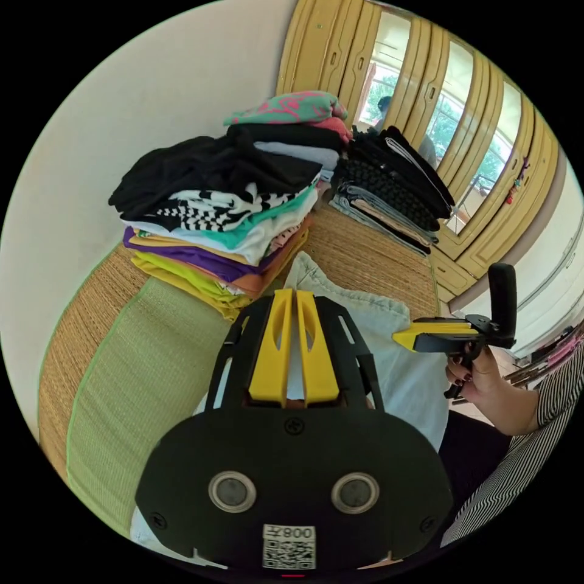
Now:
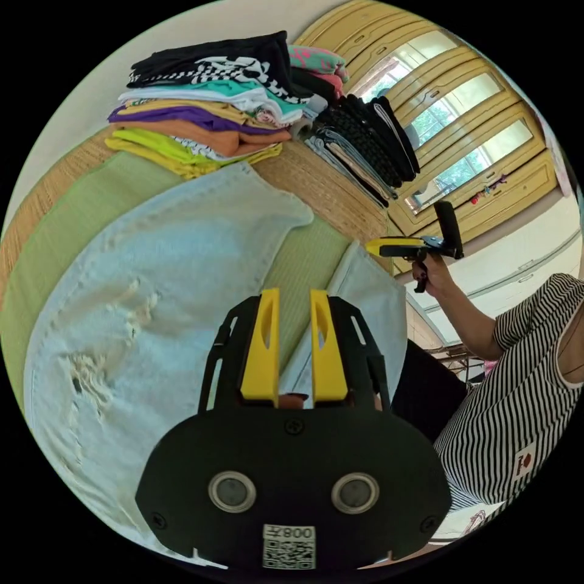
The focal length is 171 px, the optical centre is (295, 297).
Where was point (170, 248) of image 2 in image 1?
hidden
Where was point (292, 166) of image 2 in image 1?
[323, 250]
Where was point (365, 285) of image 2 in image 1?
[413, 377]
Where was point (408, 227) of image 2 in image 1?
[453, 250]
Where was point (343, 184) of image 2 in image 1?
[379, 247]
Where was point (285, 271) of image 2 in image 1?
hidden
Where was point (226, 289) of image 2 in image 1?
hidden
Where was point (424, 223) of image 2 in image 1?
[468, 241]
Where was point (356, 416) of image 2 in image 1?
on the gripper
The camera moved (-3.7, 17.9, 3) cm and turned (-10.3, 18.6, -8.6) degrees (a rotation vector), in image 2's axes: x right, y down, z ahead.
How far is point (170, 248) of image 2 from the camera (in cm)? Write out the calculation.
Same point in image 1: hidden, so can't triangulate
Depth ≈ 20.0 cm
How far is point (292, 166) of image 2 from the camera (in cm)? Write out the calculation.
Same point in image 1: (323, 250)
Lens distortion: too large to triangulate
Depth ≈ 43.4 cm
